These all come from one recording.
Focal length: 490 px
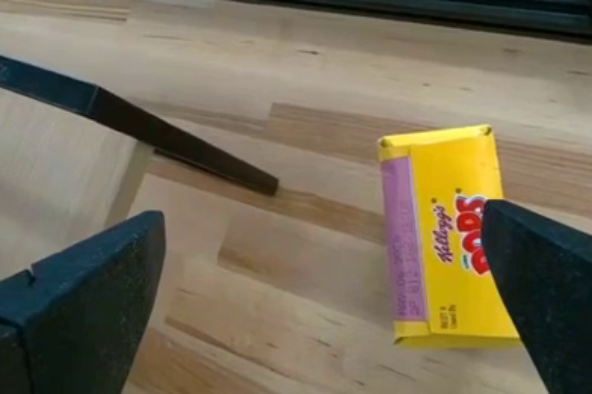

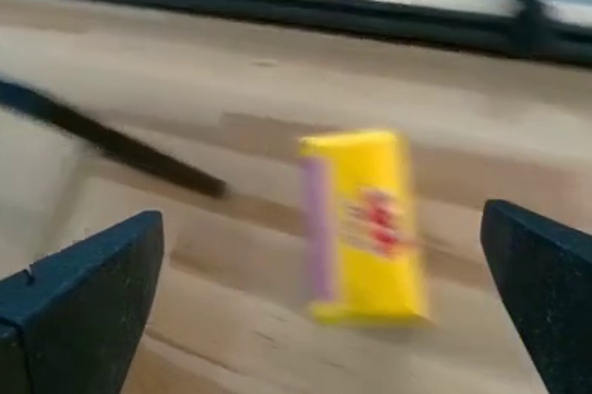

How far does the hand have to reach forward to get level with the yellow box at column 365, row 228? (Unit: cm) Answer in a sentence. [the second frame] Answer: Along the gripper's pointing direction, the yellow box at column 365, row 228 lies ahead of the fingertips by 6.4 cm.
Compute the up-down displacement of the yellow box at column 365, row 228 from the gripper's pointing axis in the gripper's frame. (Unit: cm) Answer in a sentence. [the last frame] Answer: In end-effector coordinates, the vertical delta from the gripper's pointing axis to the yellow box at column 365, row 228 is 4.0 cm down.
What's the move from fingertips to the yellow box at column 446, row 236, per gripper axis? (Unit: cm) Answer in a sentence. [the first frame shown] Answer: Relative to the jaws and in their own frame, the yellow box at column 446, row 236 is 4.6 cm to the right, 3.2 cm down and 4.5 cm forward.
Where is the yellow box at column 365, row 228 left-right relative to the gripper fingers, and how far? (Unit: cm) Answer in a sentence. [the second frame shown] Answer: The TCP must translate sideways to align with the yellow box at column 365, row 228, by 2.3 cm to the right.
